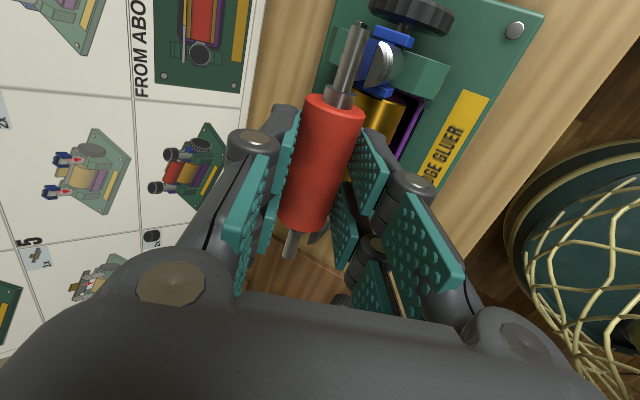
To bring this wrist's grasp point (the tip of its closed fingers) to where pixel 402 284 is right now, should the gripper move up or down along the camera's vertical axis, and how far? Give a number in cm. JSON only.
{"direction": "down", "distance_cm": 3.1}

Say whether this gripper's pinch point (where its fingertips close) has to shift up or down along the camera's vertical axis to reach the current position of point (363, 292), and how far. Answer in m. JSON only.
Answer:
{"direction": "down", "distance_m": 0.042}

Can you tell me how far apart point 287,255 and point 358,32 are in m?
0.119

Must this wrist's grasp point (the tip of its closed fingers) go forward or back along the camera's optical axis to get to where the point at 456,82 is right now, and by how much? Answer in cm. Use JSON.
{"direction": "forward", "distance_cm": 6.2}

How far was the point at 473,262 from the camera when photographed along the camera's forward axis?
1.077 m

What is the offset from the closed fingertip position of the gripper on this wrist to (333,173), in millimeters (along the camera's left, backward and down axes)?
(-8, 0, -4)

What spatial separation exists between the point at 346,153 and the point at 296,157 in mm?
23

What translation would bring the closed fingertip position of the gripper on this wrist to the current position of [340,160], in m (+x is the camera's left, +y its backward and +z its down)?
(-0.011, 0.003, -0.009)

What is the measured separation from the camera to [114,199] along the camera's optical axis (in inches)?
9.97

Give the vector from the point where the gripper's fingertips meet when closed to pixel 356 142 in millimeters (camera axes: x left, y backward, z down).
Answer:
(-19, -3, -19)

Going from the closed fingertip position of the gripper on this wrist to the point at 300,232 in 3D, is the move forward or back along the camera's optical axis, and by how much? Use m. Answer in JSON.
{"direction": "forward", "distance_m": 0.025}

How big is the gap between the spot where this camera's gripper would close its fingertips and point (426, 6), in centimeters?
10.5

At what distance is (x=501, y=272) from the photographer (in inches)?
41.25

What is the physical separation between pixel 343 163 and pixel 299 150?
0.021 m

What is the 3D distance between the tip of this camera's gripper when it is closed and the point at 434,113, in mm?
125

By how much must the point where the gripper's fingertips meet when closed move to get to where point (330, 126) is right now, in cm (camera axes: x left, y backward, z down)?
(-0.6, 1.4, -2.2)

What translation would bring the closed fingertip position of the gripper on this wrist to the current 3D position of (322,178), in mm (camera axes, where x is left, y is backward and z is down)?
(-3, 1, -1)

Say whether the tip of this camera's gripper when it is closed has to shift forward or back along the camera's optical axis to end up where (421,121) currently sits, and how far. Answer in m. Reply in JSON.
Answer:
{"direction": "forward", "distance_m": 0.076}

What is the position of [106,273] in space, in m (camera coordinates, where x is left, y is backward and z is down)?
(0.223, -0.293, 0.077)

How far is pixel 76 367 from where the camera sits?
0.084ft
